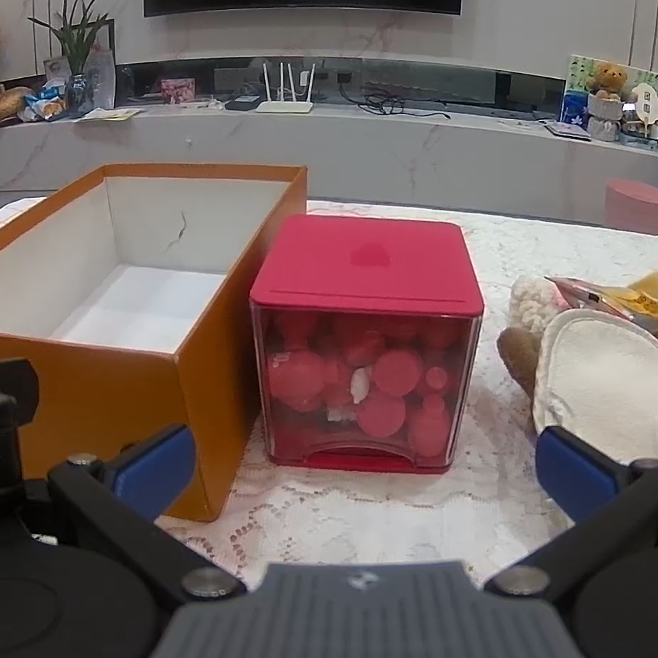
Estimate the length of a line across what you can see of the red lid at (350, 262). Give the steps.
True size: about 12.3 cm
Edge pixels: (265, 258), (473, 270)
Size in pixels = sqrt((473 - 265)^2 + (270 - 258)^2) = 208 px
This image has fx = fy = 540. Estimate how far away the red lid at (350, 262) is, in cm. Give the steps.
Distance from the camera = focal length * true size / size in pixels = 540 * 12.3 / 208 = 31.9 cm
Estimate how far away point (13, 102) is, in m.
1.74
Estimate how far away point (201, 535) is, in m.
0.27
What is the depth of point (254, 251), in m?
0.33
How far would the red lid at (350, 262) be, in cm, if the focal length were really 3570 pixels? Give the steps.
Distance from the camera = focal length * true size / size in pixels = 3570 * 12.3 / 208 = 211.1 cm
